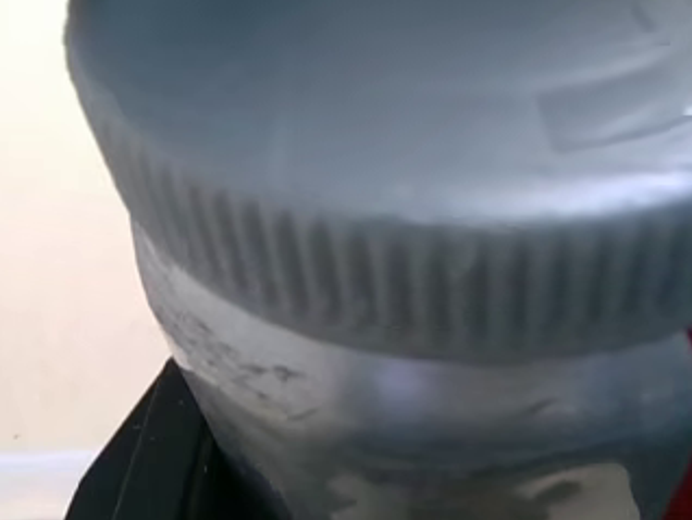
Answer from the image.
In camera coordinates, the ribbed cap at <479, 70> has a depth of 5.5cm.
The z-distance from the camera to pixel <181, 249> is 6.0cm.
Along the camera's viewing axis, pixel <57, 288> is 33.8cm out.
The estimated depth of pixel <627, 40> from the camera is 5.6cm.
Of pixel <181, 233> and pixel <92, 260>, nearest the camera position is pixel <181, 233>.
